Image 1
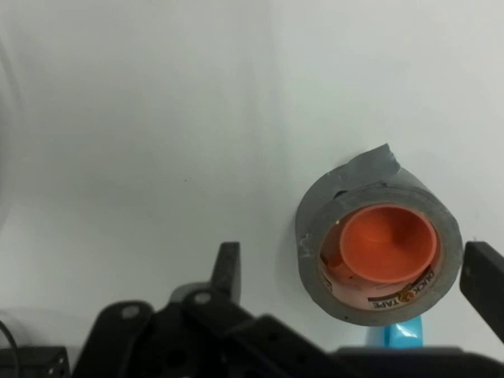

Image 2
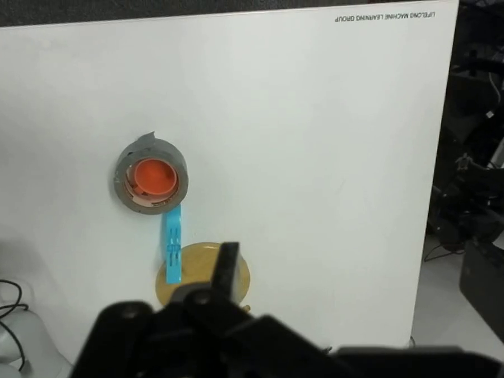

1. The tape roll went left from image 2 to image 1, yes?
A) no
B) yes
A
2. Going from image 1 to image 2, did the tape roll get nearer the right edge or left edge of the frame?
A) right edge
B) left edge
B
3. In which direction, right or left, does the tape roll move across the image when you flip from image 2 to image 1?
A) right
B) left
A
